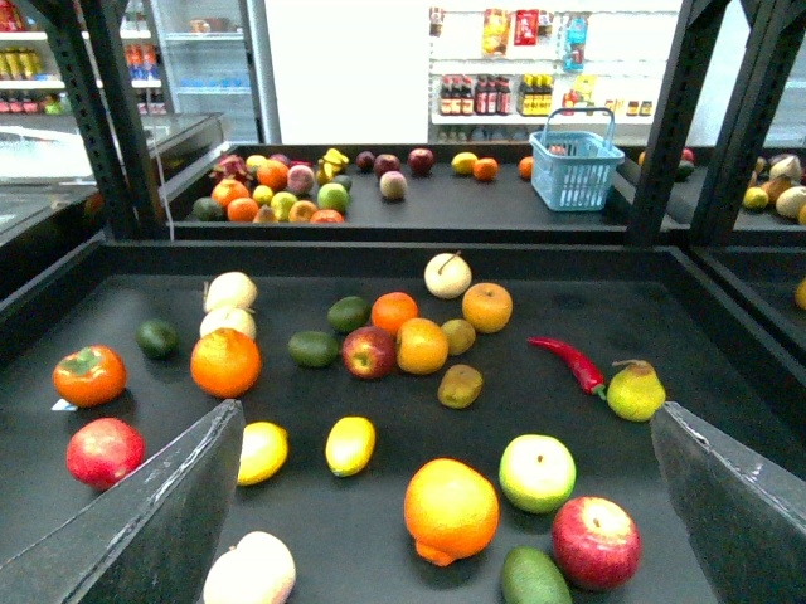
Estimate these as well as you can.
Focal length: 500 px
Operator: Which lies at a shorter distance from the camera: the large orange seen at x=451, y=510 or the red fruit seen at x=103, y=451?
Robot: The large orange.
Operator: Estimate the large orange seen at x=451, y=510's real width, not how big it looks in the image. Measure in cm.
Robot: Approx. 9.9 centimetres.
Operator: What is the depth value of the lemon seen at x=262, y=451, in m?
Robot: Approx. 0.595 metres.
